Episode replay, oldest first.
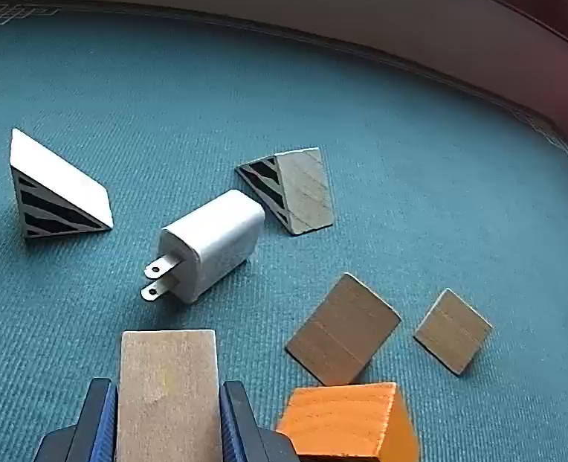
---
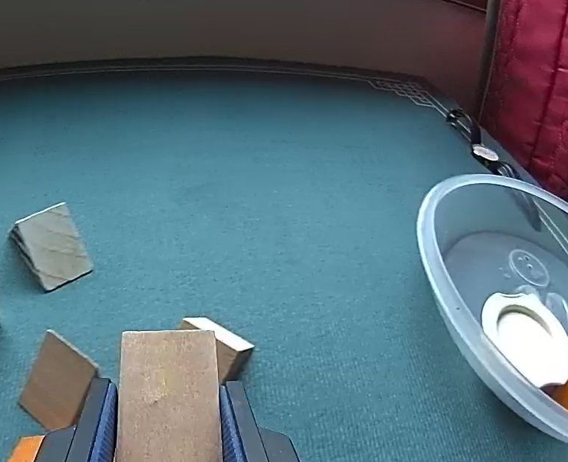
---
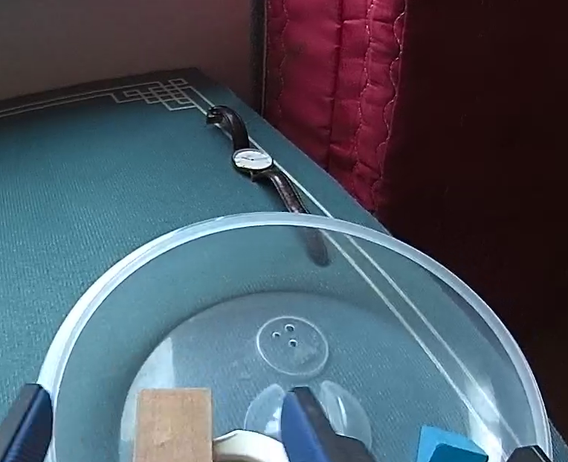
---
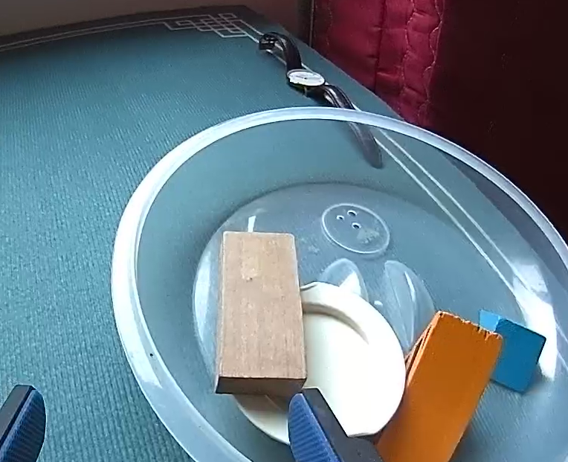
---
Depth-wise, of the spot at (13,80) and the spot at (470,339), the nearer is the spot at (470,339).
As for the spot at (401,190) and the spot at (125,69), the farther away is the spot at (125,69).
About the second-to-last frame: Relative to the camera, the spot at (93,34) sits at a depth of 41 centimetres.
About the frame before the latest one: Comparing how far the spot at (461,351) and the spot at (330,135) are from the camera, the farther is the spot at (330,135).
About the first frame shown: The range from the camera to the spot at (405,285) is 23 centimetres.
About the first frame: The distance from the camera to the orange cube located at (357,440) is 13 centimetres.
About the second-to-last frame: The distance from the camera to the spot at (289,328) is 24 centimetres.
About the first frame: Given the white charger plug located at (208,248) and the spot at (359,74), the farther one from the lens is the spot at (359,74).
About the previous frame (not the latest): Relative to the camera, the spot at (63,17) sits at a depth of 38 centimetres.
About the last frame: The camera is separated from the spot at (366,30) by 38 centimetres.
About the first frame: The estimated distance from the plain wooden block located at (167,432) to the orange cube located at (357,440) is 6 centimetres.
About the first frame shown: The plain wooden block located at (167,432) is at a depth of 10 centimetres.
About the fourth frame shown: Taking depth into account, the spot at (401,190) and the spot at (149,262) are 17 centimetres apart.
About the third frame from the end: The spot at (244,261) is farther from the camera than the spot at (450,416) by 6 centimetres.
